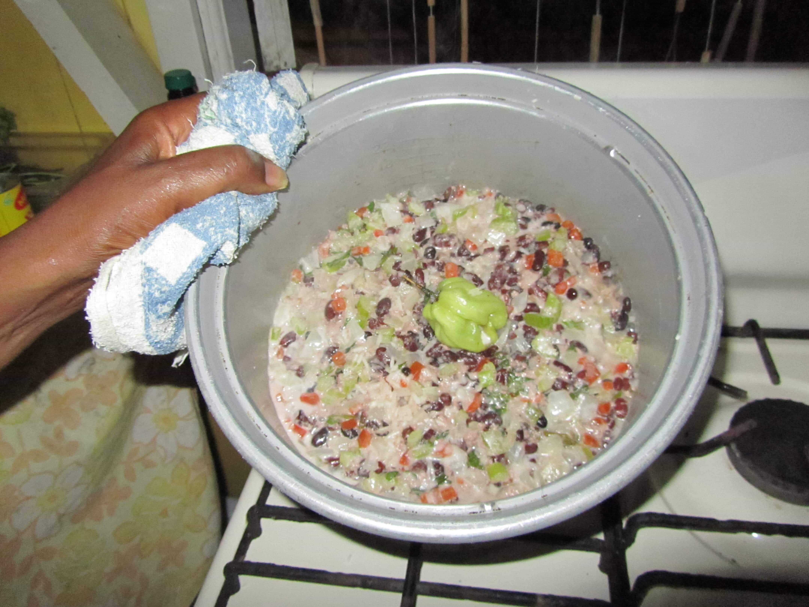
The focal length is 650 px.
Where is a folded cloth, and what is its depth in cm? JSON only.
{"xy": [196, 228], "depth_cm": 31.1}
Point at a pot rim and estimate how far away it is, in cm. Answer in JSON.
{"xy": [484, 513], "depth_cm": 29.6}
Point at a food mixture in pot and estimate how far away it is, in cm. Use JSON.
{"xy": [453, 348], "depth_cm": 42.5}
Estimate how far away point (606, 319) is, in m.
0.433
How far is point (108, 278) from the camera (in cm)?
30.5
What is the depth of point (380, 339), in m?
0.432
